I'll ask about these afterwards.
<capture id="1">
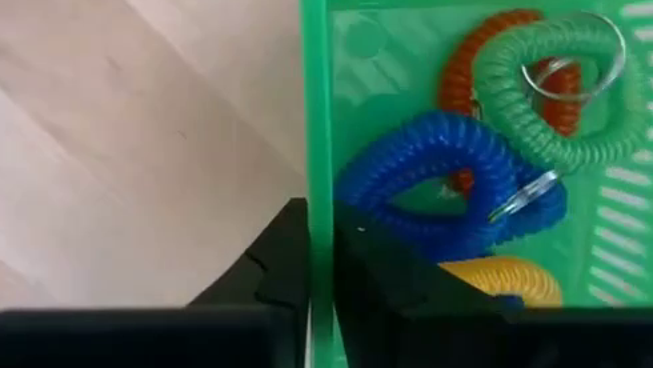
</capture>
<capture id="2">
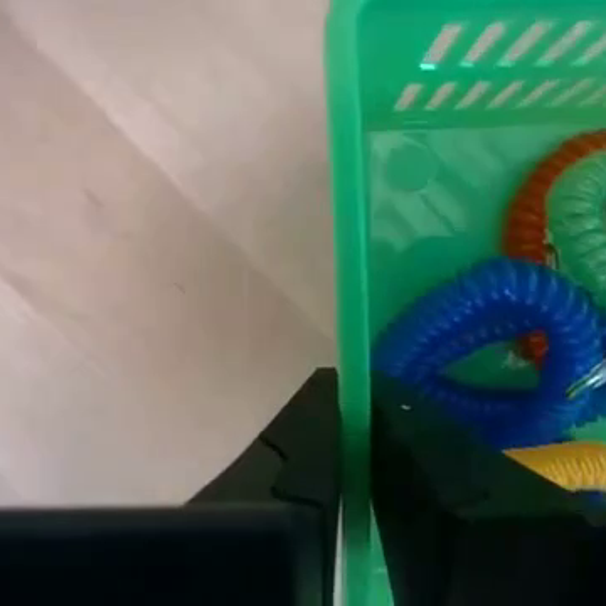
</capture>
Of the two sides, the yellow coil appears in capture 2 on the right.
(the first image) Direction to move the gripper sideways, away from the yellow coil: left.
